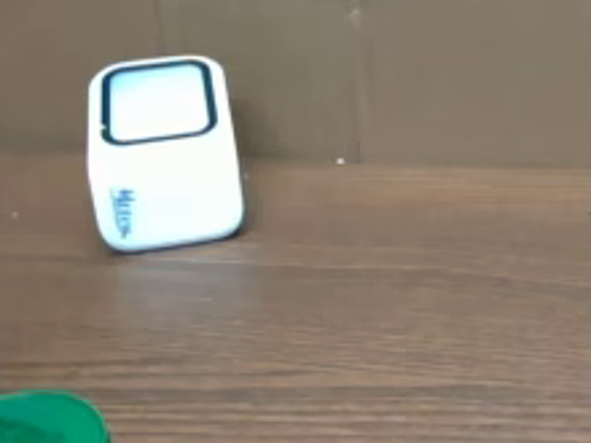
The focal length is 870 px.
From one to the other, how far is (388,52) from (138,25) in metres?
0.194

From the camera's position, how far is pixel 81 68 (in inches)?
27.85

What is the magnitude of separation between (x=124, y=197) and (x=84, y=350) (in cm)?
11.0

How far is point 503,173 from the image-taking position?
2.021 ft

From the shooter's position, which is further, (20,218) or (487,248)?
(20,218)

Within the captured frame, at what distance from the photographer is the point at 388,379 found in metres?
0.417

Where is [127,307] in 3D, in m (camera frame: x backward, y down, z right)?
(-0.506, 0.048, -0.092)

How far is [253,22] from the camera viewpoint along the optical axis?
2.106ft

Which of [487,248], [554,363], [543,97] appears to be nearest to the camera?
[554,363]

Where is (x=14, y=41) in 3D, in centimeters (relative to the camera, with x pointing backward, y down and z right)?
(-71.6, -14.4, -22.0)

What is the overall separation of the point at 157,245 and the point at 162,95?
0.331 ft

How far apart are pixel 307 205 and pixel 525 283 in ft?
0.573

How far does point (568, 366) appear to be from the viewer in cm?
41.0

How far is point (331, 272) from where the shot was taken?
515 mm

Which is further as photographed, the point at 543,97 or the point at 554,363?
the point at 543,97

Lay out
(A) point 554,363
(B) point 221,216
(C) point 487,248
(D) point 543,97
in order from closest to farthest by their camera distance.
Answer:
(A) point 554,363 → (C) point 487,248 → (B) point 221,216 → (D) point 543,97

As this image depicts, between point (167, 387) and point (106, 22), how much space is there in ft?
1.146

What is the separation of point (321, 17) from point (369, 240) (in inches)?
7.02

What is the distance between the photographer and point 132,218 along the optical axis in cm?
55.0

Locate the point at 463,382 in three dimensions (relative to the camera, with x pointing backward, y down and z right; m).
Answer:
(-0.410, 0.076, 0.081)

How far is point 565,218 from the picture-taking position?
543 millimetres

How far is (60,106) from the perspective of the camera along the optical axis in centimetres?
73.0

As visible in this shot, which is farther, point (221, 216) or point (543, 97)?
point (543, 97)
